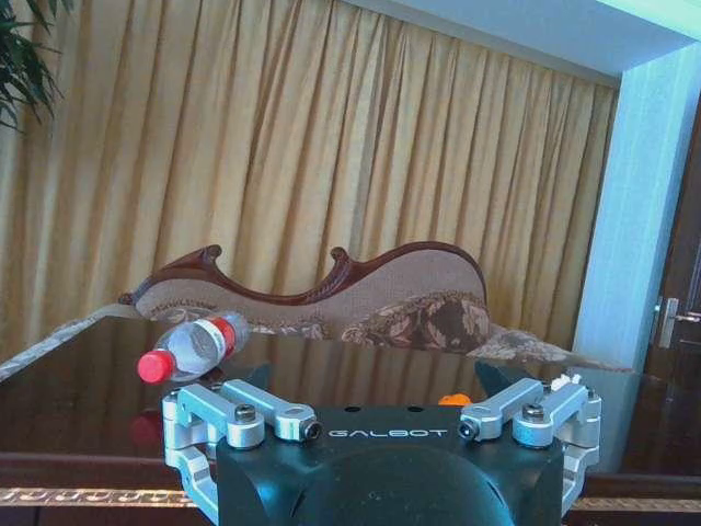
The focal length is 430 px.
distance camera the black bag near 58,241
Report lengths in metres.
Not in frame

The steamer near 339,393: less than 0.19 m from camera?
Not found

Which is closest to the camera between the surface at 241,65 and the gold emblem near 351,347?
Not in this picture

What distance is the table near 100,384 from the camera at? Report lengths in metres.
About 0.45 m

